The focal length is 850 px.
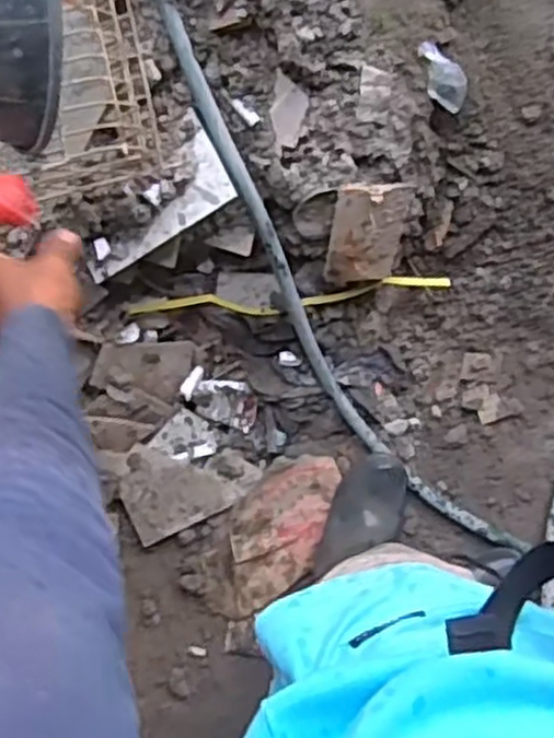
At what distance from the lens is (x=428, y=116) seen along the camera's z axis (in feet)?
3.714

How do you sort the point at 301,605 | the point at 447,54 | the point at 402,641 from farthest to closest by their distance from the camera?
1. the point at 447,54
2. the point at 301,605
3. the point at 402,641

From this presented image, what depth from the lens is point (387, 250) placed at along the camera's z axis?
3.958 ft

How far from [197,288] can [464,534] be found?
0.606m

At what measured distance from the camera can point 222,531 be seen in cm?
142.1

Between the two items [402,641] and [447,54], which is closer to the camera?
[402,641]

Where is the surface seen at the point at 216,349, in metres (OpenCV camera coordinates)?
(-0.095, -0.036, 1.359)

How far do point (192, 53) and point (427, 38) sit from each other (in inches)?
12.07

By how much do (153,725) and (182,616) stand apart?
0.166 m

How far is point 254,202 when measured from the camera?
3.703 ft

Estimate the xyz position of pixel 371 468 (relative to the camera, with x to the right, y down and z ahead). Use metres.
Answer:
(0.156, 0.157, 1.392)

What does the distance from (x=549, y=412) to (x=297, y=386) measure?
1.415 feet

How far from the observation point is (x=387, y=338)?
1.369 metres

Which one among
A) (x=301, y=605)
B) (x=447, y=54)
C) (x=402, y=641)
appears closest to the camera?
(x=402, y=641)

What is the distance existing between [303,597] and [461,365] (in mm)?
902

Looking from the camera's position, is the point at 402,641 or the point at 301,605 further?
the point at 301,605

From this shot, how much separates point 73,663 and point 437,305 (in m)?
1.107

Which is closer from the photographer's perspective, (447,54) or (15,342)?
(15,342)

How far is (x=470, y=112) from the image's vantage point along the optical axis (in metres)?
1.166

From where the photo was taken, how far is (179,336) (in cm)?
134.4

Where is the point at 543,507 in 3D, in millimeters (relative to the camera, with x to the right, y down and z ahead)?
(449, 228, 1433)

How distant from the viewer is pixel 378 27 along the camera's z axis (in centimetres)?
102.8

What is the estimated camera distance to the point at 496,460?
1.438m
